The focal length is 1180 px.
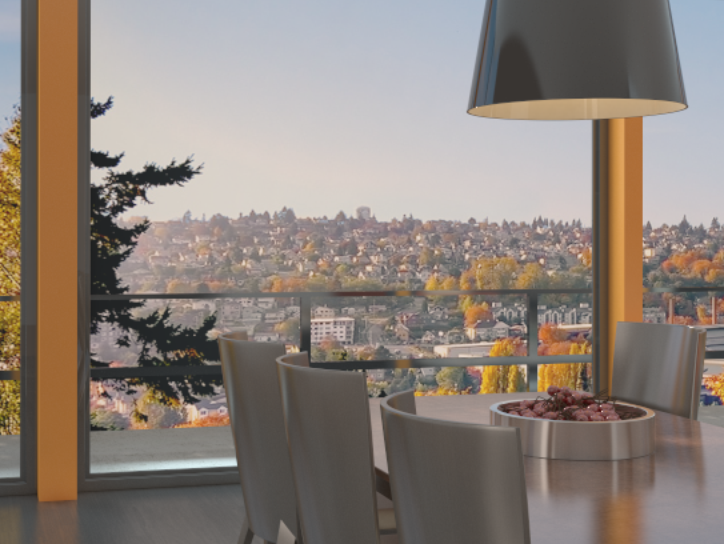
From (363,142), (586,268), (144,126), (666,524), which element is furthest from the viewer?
(586,268)

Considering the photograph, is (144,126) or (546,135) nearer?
(144,126)

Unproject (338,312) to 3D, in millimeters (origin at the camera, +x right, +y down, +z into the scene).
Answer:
(-127, 211, 6190)

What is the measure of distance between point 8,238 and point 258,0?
1742 millimetres

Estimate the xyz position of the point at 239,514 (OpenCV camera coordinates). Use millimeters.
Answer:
(-557, 1094, 5369)

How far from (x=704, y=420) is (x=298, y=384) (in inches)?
185

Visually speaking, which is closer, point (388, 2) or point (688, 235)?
point (388, 2)

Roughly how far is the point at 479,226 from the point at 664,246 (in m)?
1.14

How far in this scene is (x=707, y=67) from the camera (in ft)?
22.5

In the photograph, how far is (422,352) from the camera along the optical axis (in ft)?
20.8

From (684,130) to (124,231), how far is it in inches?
127

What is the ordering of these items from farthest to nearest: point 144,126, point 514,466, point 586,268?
point 586,268 → point 144,126 → point 514,466

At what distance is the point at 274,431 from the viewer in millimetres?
3357

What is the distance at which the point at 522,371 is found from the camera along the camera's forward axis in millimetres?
6538

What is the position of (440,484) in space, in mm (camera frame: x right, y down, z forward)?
(130, 356, 2012)

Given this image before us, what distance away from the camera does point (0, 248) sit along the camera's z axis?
222 inches

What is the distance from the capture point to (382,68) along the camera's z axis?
6.22 metres

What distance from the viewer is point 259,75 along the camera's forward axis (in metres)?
6.01

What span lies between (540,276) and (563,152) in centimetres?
69

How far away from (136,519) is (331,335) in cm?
148

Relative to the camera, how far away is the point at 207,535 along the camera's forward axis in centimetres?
499

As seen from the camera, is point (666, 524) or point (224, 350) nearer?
point (666, 524)

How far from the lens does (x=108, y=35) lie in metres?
5.76
